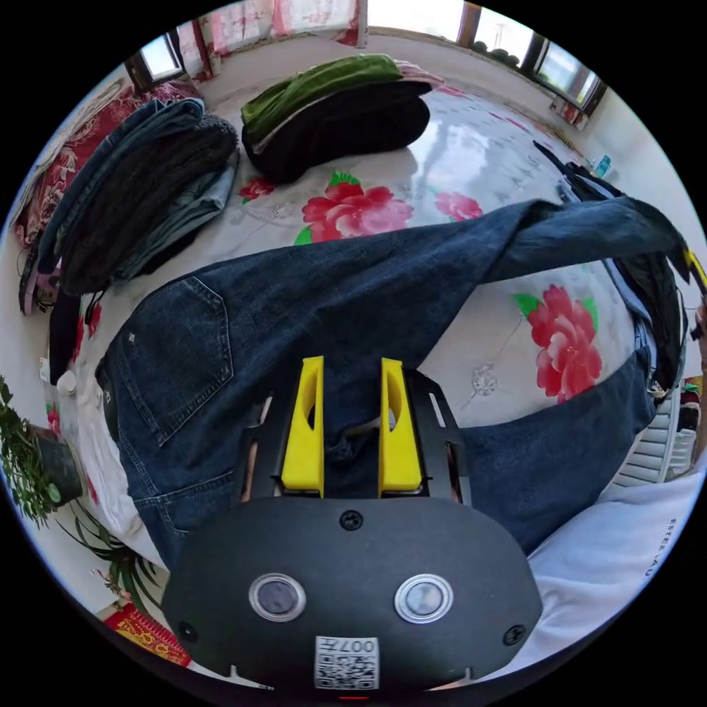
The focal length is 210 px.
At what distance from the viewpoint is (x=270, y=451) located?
69 mm

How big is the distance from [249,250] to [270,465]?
275mm

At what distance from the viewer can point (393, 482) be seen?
0.06 meters

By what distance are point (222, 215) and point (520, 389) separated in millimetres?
502

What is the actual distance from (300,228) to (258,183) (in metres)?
0.16

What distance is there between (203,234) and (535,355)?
516 millimetres

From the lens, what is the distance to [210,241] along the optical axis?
0.788 feet

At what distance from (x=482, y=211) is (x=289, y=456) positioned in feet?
1.29

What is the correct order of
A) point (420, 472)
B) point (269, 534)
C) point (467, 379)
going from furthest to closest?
point (467, 379) > point (420, 472) > point (269, 534)

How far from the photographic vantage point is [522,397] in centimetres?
20.1

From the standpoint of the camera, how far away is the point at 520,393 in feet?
0.66

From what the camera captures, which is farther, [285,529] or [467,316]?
[467,316]

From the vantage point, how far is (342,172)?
0.26 meters

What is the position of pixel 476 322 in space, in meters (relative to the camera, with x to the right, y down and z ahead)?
(0.140, -0.043, 0.216)

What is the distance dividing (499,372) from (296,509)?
24.4 cm

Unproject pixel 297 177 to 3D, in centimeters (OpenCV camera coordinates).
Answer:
(-9.3, -28.8, 24.6)

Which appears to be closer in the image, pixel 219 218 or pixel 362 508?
pixel 362 508

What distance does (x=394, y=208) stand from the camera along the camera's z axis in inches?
9.57

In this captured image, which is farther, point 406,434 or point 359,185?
point 359,185

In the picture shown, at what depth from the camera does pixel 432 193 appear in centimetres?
24.9

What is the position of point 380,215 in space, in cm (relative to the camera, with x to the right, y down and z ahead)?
(3.3, -19.5, 24.1)

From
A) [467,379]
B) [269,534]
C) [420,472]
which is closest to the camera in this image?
[269,534]

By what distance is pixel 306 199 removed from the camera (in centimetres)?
24.8
